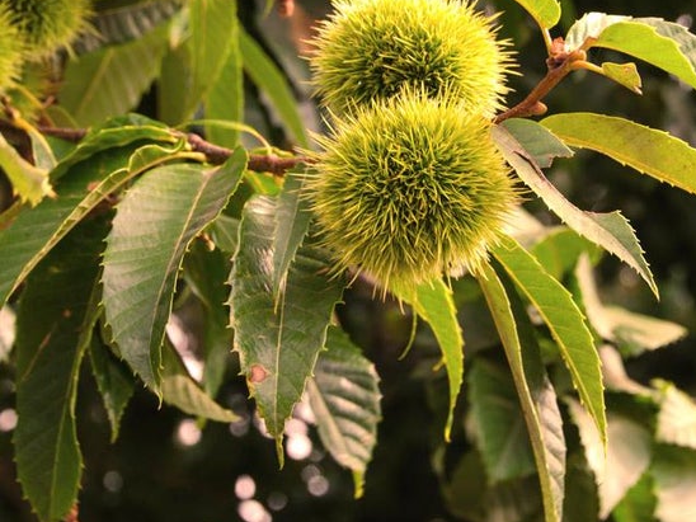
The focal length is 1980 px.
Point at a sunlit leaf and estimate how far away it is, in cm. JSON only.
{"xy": [685, 177], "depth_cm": 59.8}
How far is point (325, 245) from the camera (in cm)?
61.7
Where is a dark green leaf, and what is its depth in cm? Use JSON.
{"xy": [55, 371], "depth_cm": 67.8}
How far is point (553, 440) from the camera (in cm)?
63.0
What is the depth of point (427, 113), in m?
0.600
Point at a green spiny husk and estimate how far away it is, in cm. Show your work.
Location: (412, 189)
Opposite edges: (315, 207), (508, 172)
Apparent size = √((508 − 315)² + (207 − 172)²) = 196 px
Real size ≈ 5.9 cm
Depth = focal length × real size ÷ apparent size = 1980 × 5.9 ÷ 196 = 59.6 cm
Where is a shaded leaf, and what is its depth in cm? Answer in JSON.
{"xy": [532, 415], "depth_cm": 62.2}
